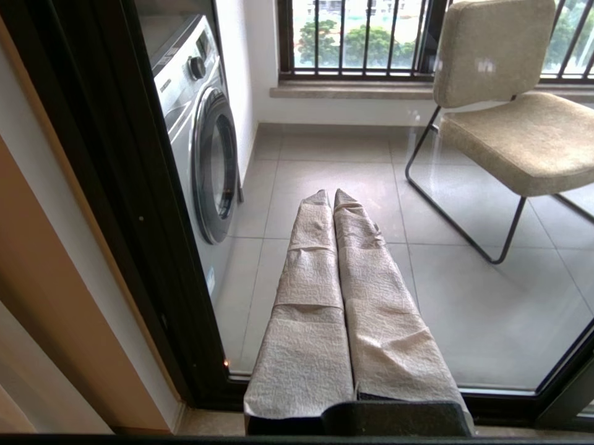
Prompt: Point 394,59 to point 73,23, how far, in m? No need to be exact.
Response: approx. 1.80 m

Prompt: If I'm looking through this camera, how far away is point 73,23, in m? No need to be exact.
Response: approx. 0.50 m

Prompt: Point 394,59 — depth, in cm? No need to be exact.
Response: approx. 203 cm

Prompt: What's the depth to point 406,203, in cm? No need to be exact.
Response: approx. 175 cm

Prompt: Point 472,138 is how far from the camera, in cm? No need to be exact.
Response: approx. 144 cm

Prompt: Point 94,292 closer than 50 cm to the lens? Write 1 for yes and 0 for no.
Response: 0

